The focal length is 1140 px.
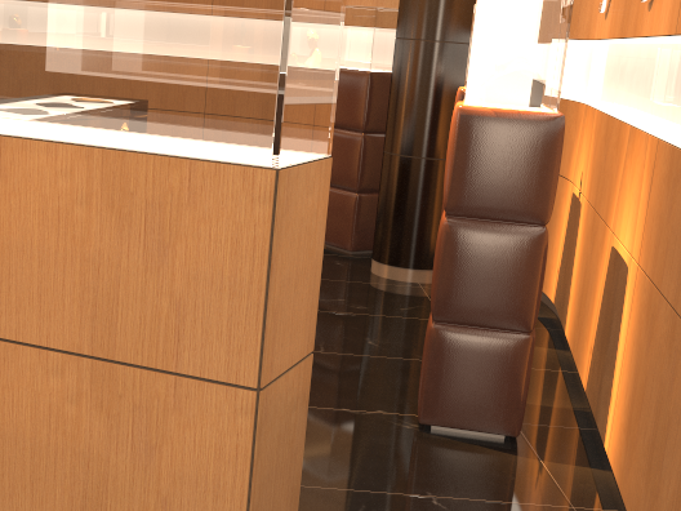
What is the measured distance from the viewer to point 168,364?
2.70m

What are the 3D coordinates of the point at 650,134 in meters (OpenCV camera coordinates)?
(1.29, -0.50, 4.96)

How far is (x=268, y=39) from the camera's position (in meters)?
2.51

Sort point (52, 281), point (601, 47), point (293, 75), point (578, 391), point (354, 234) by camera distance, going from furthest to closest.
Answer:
1. point (354, 234)
2. point (601, 47)
3. point (578, 391)
4. point (52, 281)
5. point (293, 75)

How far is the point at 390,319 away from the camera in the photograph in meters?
7.45

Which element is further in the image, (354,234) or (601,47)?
(354,234)

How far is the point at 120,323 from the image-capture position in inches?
107

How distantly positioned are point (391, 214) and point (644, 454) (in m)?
4.64

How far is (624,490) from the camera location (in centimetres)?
447

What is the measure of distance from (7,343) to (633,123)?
3528 millimetres

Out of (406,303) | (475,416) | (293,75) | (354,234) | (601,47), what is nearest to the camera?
(293,75)

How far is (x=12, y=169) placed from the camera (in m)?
2.74

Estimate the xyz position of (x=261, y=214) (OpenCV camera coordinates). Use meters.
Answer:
(-0.18, -0.09, 2.57)

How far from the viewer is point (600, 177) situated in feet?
20.9

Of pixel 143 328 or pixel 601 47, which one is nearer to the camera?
pixel 143 328

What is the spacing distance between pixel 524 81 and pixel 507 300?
3.12 ft

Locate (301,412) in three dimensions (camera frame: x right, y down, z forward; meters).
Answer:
(-0.10, 0.41, 2.99)

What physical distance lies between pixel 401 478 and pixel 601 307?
5.08 feet

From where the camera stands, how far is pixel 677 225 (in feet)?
13.6

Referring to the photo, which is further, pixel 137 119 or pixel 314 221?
pixel 314 221

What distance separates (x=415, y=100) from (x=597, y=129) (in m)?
1.97

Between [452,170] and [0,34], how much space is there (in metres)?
2.74

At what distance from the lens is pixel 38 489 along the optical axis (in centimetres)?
286
